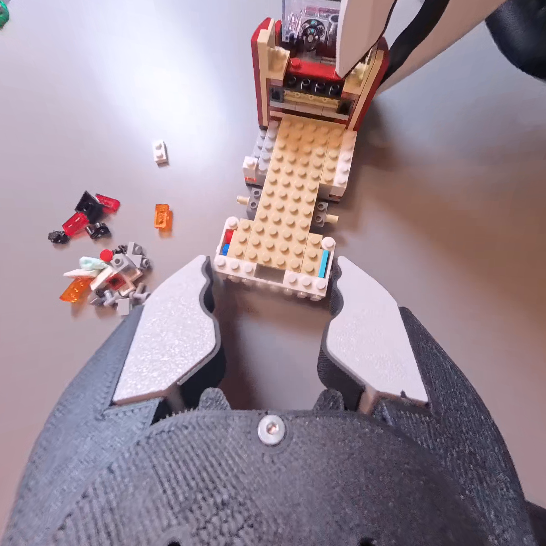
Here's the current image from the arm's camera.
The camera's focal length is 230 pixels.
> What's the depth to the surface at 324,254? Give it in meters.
0.127 metres.
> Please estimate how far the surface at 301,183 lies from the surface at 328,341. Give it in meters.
0.096 metres.
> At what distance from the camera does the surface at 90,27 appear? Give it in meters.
0.191 metres.
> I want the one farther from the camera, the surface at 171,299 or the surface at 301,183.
The surface at 301,183.
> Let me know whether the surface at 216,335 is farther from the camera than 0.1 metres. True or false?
False.
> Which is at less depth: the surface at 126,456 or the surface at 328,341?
The surface at 126,456.
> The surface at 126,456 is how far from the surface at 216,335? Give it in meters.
0.036 metres.
